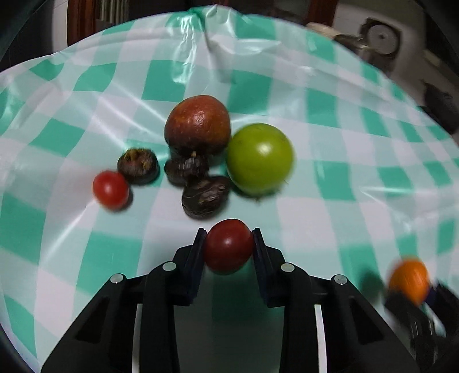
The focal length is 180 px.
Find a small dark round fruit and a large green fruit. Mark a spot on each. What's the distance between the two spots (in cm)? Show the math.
Small dark round fruit: at (228, 245), depth ≈ 10.0 cm
Large green fruit: at (260, 155), depth ≈ 13.4 cm
Offset in the image plane ≈ 6.4 cm
Depth offset = 13.4 - 10.0 = 3.4 cm
Distance = √(offset in the image plane² + depth offset²) = √(6.4² + 3.4²) = 7.2 cm
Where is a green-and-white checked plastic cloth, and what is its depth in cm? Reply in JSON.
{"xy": [370, 193], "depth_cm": 18.0}
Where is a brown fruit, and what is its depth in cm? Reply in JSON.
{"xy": [196, 126], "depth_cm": 14.0}
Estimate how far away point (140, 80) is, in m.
0.168
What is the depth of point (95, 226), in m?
0.122
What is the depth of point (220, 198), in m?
0.132
